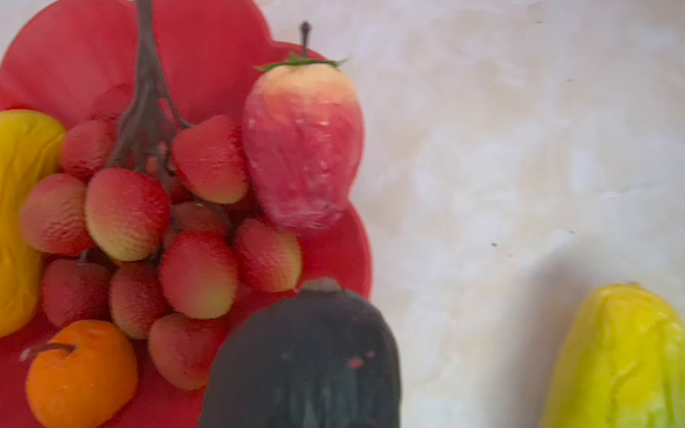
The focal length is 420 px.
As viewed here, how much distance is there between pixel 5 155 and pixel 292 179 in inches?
6.20

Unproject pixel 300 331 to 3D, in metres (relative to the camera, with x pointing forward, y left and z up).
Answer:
(0.078, 0.008, -0.021)

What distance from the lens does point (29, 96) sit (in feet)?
0.754

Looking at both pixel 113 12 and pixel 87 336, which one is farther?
pixel 113 12

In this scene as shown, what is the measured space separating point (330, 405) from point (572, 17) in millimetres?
282

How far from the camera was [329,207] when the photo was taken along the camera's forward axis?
0.587 feet

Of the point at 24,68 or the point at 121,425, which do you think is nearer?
the point at 121,425

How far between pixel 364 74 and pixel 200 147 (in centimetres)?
12.8

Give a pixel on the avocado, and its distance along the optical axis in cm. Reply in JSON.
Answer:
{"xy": [298, 411], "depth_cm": 7.1}

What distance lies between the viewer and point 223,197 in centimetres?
18.9

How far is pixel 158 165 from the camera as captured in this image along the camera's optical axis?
0.189 metres

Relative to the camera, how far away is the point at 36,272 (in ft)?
0.669

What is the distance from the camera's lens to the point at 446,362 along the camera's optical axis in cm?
22.7

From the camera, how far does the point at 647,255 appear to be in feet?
0.790

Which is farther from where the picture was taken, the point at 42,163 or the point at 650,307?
the point at 42,163

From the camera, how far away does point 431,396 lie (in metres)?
0.223

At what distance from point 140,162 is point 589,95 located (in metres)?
0.248

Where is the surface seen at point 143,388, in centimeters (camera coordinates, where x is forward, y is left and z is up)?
(20.6, 10.6, -8.6)
